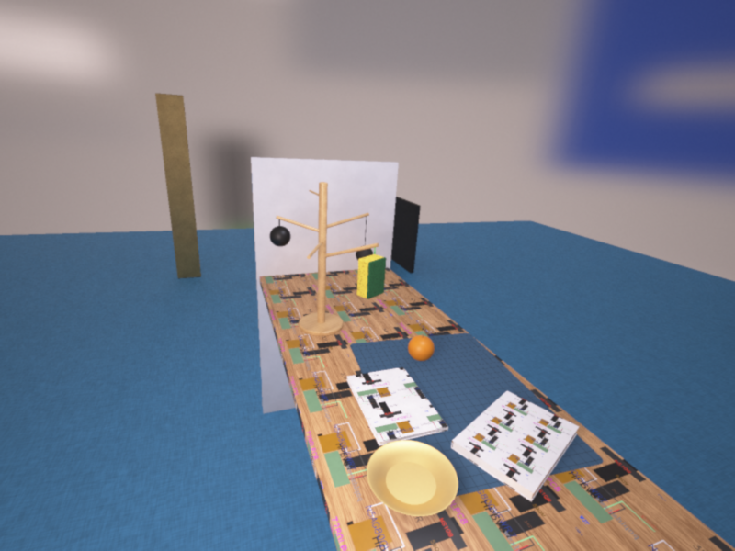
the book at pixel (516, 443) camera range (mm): 726
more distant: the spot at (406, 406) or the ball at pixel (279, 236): ball at pixel (279, 236)
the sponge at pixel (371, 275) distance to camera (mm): 974
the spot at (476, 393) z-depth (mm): 893
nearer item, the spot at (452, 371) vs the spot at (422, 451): spot at (422, 451)
